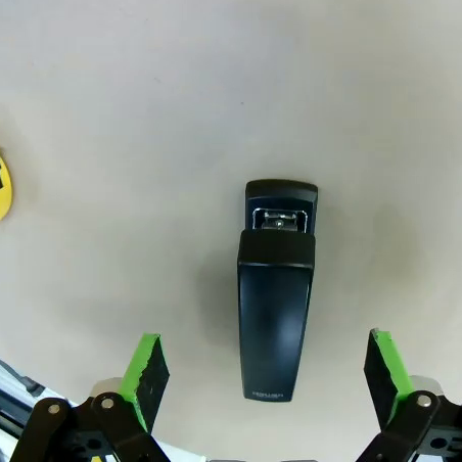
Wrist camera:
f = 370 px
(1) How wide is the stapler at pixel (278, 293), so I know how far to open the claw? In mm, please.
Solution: 26mm
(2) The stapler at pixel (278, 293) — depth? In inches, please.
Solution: 5.2in
